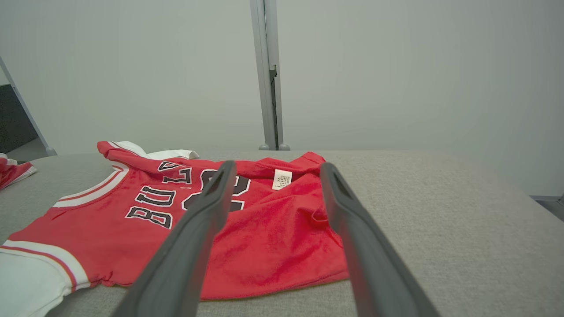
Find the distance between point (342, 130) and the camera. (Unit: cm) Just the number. 68.6
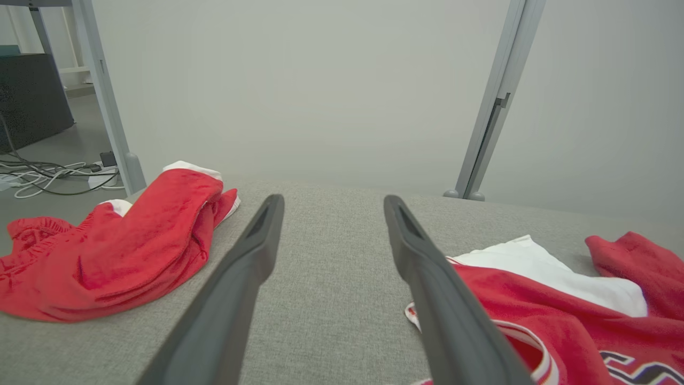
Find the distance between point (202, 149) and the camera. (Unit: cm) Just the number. 74.4
